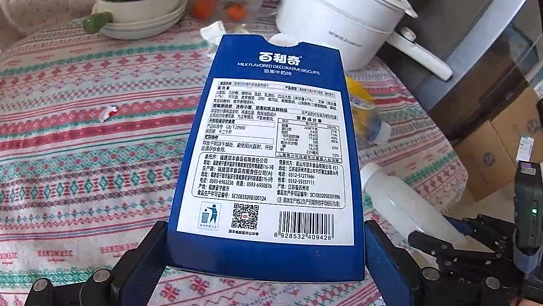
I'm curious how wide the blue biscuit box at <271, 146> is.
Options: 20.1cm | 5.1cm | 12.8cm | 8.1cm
8.1cm

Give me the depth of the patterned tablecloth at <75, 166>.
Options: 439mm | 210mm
210mm

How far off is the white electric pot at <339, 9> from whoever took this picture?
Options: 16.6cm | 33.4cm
33.4cm

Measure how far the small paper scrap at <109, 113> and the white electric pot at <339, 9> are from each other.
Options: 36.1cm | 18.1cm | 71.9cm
36.1cm

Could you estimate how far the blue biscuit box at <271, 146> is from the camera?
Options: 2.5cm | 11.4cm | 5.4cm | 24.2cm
11.4cm

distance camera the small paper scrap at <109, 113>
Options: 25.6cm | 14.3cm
25.6cm

